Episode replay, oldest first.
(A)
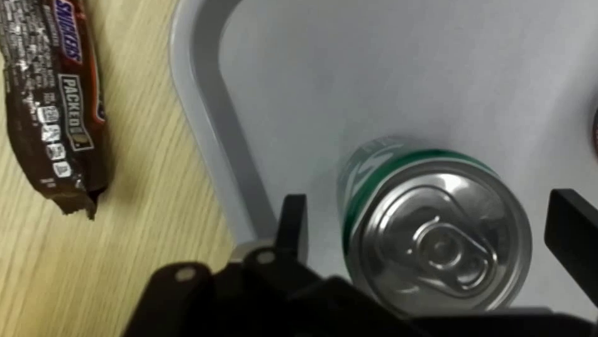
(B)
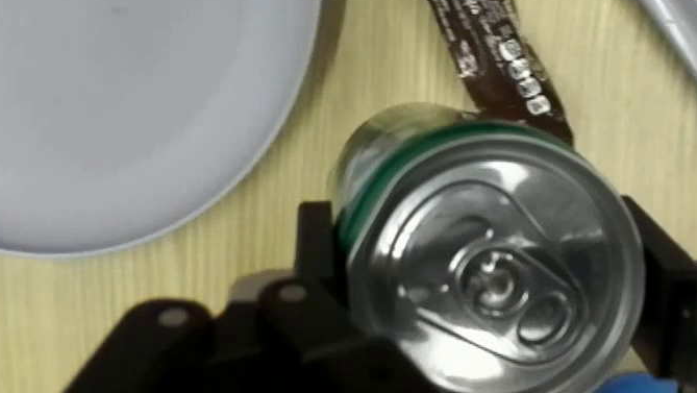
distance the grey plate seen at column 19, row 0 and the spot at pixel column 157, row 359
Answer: About 0.285m.
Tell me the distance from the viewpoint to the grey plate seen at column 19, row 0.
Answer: About 0.338m.
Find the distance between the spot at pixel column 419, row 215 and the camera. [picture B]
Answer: About 0.145m.
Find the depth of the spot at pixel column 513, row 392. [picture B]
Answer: About 0.146m.
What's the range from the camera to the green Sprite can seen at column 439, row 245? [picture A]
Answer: About 0.155m.
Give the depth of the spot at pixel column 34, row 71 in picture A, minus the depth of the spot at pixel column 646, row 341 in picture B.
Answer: 0.070m.
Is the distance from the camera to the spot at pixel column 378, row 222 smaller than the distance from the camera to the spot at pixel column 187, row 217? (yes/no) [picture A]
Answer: Yes.
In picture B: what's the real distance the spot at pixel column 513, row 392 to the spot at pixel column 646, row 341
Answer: About 0.026m.
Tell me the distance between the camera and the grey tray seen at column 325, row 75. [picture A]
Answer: About 0.237m.
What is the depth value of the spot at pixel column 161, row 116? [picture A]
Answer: About 0.244m.
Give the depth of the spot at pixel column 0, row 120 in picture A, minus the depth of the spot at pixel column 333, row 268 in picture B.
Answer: 0.115m.
